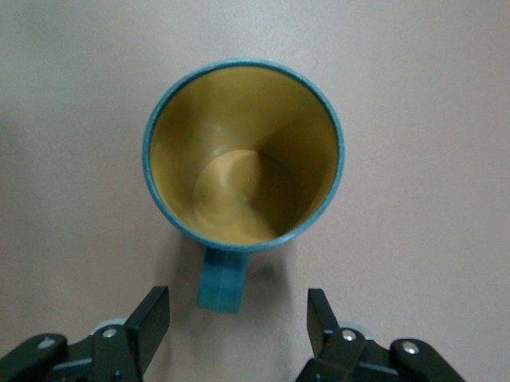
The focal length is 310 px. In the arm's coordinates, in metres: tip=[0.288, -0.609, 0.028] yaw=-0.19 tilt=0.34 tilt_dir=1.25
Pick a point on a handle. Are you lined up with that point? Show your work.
Handle: pixel (224, 270)
Going straight down, the gripper lands at: (239, 304)
Gap right in the image ≈ -0.004 m
Gap up in the image ≈ 0.021 m
Image right, in the arm's axes = (cos(yaw), sin(yaw)) = (cos(-0.19), sin(-0.19)) = (0.982, -0.189)
Image up, in the arm's axes = (-sin(yaw), cos(yaw)) = (0.189, 0.982)
Move = gap right · image right + gap up · image up = -0.004 · (0.982, -0.189) + 0.021 · (0.189, 0.982) = (0.000, 0.021) m
New position = tip + move = (0.288, -0.609) + (0.000, 0.021) = (0.288, -0.588) m
Length of the move = √(0.000² + 0.021²) = 0.021 m
Lined up (within 0.02 m)? 0.021 ≥ 0.02, so no
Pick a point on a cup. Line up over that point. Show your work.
Cup: pixel (243, 154)
Going straight down, the gripper lands at: (239, 304)
Gap right in the image ≈ 0.003 m
Gap up in the image ≈ 0.101 m
Image right, in the arm's axes = (cos(yaw), sin(yaw)) = (cos(-0.19), sin(-0.19)) = (0.982, -0.189)
Image up, in the arm's axes = (-sin(yaw), cos(yaw)) = (0.189, 0.982)
Move = gap right · image right + gap up · image up = 0.003 · (0.982, -0.189) + 0.101 · (0.189, 0.982) = (0.022, 0.099) m
New position = tip + move = (0.288, -0.609) + (0.022, 0.099) = (0.310, -0.510) m
Length of the move = √(0.022² + 0.099²) = 0.101 m
Lined up already (within 0.02 m)? 0.101 ≥ 0.02, so no
